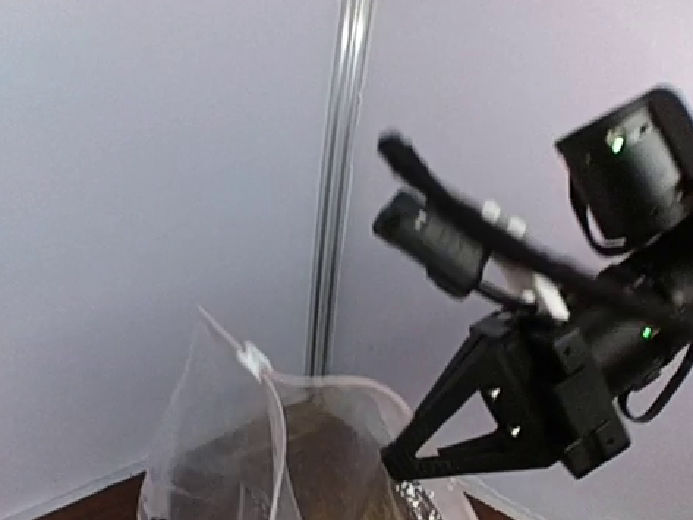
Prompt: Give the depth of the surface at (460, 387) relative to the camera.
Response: The depth is 20.5 centimetres.

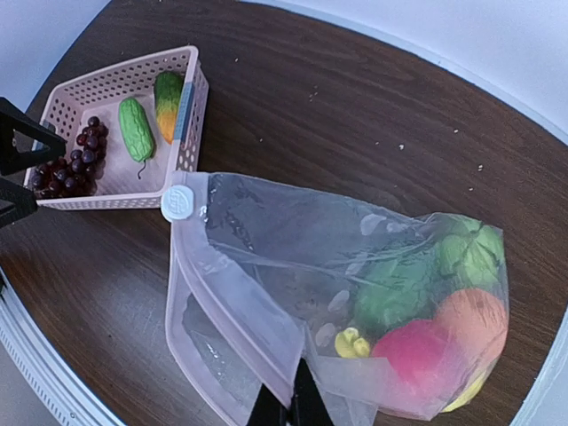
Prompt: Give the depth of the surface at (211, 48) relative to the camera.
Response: The depth is 44.0 centimetres.

